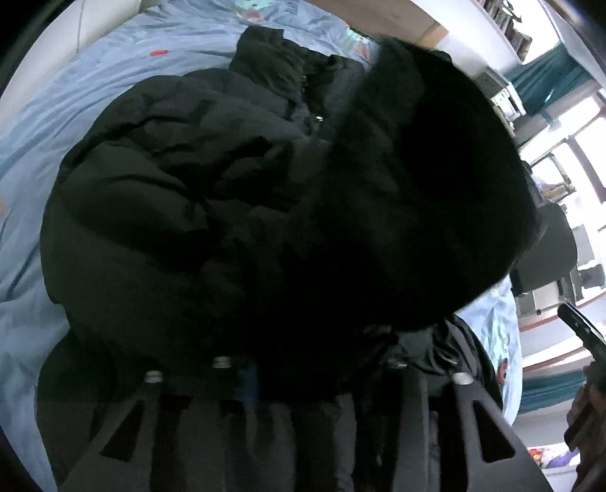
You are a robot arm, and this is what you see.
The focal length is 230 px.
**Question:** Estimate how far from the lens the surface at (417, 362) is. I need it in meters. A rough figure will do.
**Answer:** 0.16 meters

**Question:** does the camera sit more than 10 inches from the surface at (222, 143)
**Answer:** no

